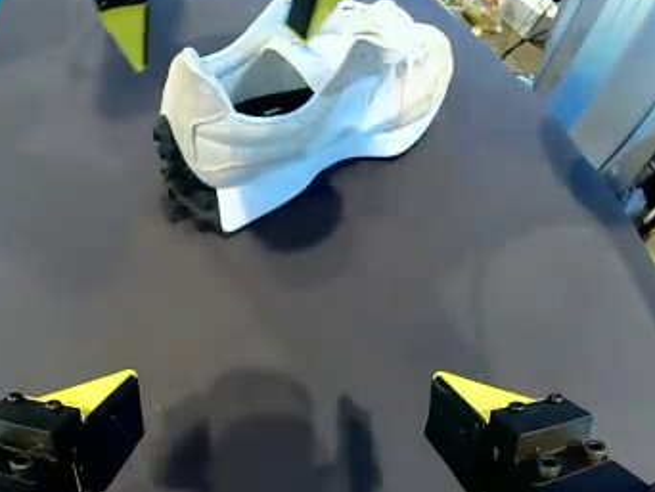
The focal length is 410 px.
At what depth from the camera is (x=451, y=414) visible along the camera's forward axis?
3.62 inches

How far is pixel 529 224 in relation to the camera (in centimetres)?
32.7

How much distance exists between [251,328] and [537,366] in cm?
21.2

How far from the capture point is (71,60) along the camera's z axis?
13.93 inches

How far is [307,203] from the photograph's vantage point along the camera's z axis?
0.996 ft

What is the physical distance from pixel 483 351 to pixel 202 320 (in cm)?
19.6

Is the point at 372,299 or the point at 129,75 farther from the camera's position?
the point at 129,75

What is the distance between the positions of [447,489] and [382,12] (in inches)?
13.78

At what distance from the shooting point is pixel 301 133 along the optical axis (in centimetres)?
24.5

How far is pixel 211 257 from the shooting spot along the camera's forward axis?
27.3 centimetres

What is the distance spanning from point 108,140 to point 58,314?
0.524 ft

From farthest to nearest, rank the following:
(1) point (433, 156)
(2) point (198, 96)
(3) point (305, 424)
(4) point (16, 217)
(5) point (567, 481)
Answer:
(1) point (433, 156) → (4) point (16, 217) → (3) point (305, 424) → (2) point (198, 96) → (5) point (567, 481)

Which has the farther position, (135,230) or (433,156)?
(433,156)

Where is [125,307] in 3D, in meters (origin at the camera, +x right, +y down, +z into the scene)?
(-0.135, 0.043, 0.247)

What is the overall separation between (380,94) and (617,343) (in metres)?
0.30

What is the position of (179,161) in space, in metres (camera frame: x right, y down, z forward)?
(-0.095, -0.054, 0.244)

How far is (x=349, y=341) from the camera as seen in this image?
0.853ft

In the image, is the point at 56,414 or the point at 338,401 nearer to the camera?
the point at 56,414

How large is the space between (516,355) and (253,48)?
292 millimetres

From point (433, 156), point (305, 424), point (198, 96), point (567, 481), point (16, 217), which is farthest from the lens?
point (433, 156)

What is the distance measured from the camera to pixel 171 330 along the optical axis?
245mm

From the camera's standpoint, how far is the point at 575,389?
0.26 metres

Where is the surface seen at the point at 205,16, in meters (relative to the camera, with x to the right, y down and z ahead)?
(-0.140, -0.274, 0.411)
